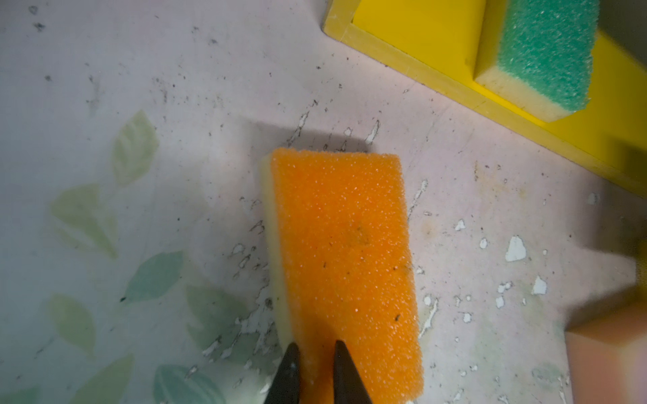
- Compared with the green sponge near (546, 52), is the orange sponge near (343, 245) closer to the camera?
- Yes.
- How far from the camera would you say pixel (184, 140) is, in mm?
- It's about 107 mm away.
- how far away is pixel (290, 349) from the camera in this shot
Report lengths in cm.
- It's roughly 8.9 cm from the lens.
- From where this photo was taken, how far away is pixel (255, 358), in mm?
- Depth: 112 mm.
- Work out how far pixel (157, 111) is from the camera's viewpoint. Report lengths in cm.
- It's roughly 10.5 cm from the lens.
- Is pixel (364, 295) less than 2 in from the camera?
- No.
